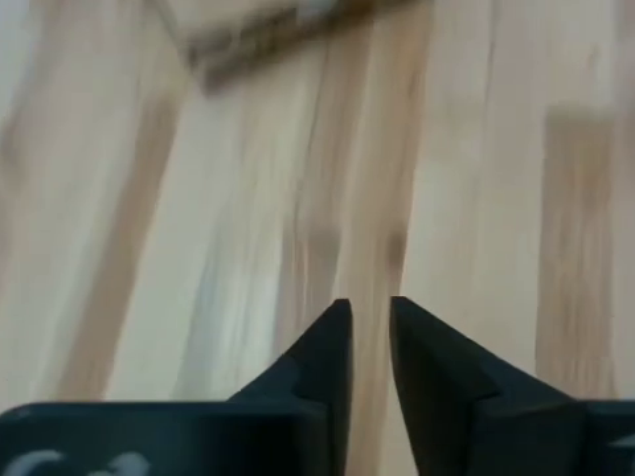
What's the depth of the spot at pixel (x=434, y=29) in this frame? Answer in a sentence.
Looking through the camera, the spot at pixel (x=434, y=29) is about 33.1 cm away.
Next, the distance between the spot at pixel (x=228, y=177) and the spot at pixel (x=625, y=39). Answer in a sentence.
Between the spot at pixel (x=228, y=177) and the spot at pixel (x=625, y=39), the distance is 31.9 cm.
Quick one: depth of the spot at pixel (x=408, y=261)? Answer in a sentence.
The spot at pixel (x=408, y=261) is at a depth of 28.7 cm.
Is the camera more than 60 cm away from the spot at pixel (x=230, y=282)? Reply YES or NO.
NO
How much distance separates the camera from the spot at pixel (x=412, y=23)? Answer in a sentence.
The distance from the camera to the spot at pixel (x=412, y=23) is 33.4 cm.
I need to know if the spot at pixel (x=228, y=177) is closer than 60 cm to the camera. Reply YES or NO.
YES
